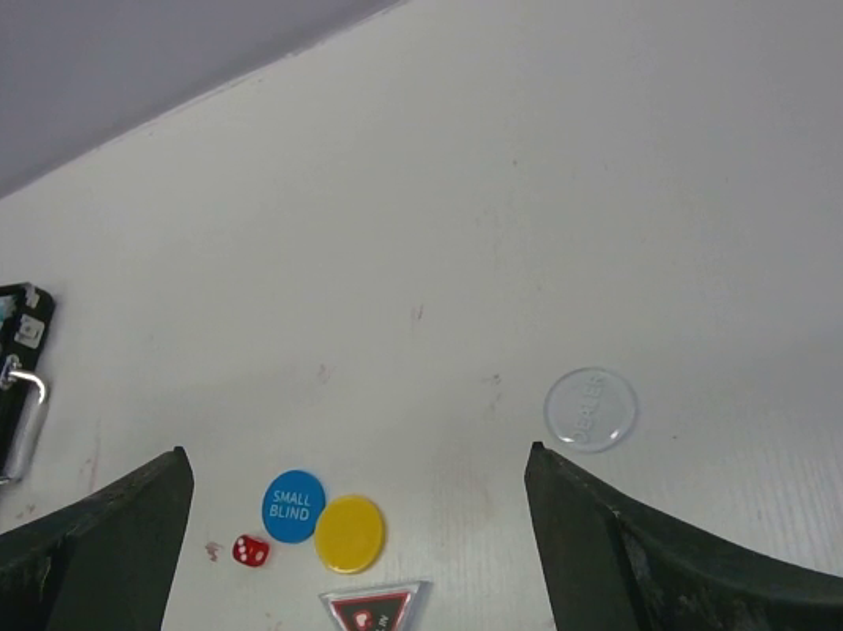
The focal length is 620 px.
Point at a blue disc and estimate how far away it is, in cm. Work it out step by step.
Pixel: (295, 497)
Opposite edges: (293, 470), (293, 541)
Span in pixels = 541 - 470 = 71 px
Actual span ≈ 4.9 cm
Depth = focal length · actual span / span in pixels = 620 · 4.9 / 71 = 42.8 cm
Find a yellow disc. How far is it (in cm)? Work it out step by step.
Pixel: (352, 527)
Opposite edges: (349, 496), (349, 573)
Span in pixels = 573 - 496 = 77 px
Actual span ≈ 4.9 cm
Depth = focal length · actual span / span in pixels = 620 · 4.9 / 77 = 39.5 cm
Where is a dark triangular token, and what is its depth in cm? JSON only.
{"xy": [373, 616], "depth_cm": 36.9}
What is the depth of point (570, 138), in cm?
42.6
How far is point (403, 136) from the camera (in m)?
0.502
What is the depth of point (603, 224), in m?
0.393
